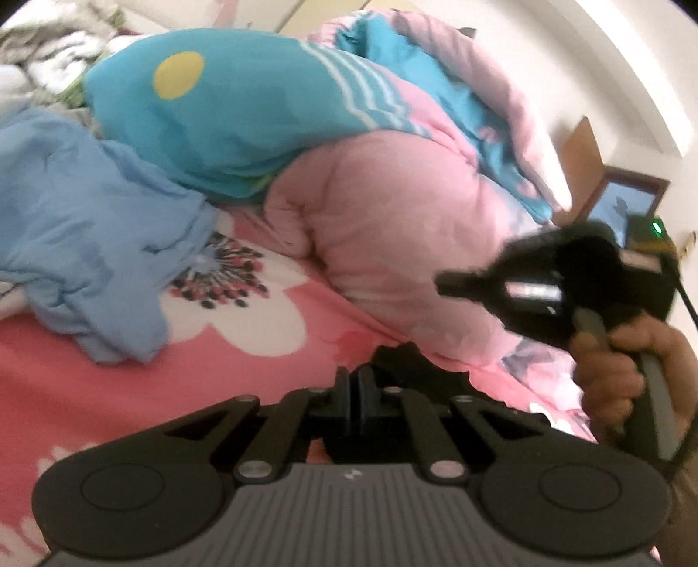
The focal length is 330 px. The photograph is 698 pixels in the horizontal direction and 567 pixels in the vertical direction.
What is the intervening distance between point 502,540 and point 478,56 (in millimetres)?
613

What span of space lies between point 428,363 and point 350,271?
135 mm

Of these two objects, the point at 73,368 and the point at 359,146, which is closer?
the point at 73,368

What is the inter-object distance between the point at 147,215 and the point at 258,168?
0.132 meters

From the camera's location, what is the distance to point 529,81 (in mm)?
1760

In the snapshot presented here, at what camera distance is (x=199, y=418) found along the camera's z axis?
8.0 centimetres

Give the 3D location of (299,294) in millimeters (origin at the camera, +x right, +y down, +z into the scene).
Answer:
(-53, -5, 332)

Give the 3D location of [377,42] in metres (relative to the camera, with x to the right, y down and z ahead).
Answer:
(0.049, -0.480, 0.471)

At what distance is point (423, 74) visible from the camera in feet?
1.528

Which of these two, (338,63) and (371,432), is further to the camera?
(338,63)

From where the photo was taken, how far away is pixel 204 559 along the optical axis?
0.035 meters

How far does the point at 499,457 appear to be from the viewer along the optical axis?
62mm

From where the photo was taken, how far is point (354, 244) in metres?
0.338

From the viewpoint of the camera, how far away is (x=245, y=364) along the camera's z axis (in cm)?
21.1

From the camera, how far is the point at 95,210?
15.0cm

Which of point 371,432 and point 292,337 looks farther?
point 292,337

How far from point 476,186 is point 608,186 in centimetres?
294.0

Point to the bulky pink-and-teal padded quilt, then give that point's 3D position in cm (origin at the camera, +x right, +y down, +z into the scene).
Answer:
(393, 209), at (4.2, -8.8, 31.2)
